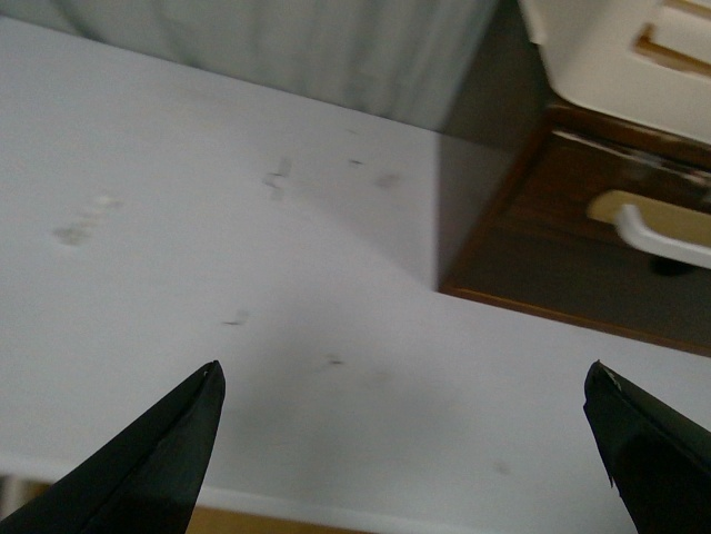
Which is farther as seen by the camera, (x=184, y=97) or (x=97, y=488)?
(x=184, y=97)

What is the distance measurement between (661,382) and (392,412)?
0.281 metres

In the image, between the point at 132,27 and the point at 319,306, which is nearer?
the point at 319,306

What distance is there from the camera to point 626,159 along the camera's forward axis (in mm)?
294

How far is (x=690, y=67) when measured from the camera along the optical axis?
25.4 centimetres

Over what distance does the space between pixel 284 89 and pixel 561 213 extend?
401 millimetres

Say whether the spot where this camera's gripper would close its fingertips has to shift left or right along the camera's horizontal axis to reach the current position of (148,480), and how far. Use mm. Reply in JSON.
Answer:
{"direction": "left", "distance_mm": 43}

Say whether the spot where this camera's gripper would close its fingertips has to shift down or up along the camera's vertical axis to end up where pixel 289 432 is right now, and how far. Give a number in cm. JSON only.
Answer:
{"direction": "down", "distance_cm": 9.4}

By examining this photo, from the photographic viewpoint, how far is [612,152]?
292 millimetres

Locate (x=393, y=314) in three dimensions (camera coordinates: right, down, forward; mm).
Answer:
(35, 37, 408)

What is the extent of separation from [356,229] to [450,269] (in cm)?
11.2

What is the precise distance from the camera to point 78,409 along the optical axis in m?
0.298

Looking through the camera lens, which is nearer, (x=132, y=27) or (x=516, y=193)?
(x=516, y=193)

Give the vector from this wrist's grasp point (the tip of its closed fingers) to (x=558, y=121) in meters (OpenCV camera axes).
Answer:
(0.122, -0.119, 0.181)

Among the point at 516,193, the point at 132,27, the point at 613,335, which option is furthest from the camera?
the point at 132,27

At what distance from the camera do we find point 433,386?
0.372 meters

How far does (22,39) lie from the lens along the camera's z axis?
543 millimetres

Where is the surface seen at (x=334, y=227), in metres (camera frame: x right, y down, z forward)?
(-0.021, -0.047, 0.460)

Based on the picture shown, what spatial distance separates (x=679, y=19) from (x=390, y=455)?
12.68 inches

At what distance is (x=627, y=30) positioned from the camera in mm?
245

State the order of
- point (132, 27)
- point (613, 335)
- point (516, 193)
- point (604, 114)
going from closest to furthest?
point (604, 114) < point (516, 193) < point (613, 335) < point (132, 27)

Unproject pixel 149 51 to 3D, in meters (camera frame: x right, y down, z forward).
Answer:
(-0.263, -0.282, 0.561)

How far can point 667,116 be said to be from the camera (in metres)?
0.275

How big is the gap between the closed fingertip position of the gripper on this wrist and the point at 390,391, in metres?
0.270

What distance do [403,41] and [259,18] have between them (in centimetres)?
16.7

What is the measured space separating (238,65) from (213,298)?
33.5 cm

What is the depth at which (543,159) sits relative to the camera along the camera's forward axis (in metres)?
0.301
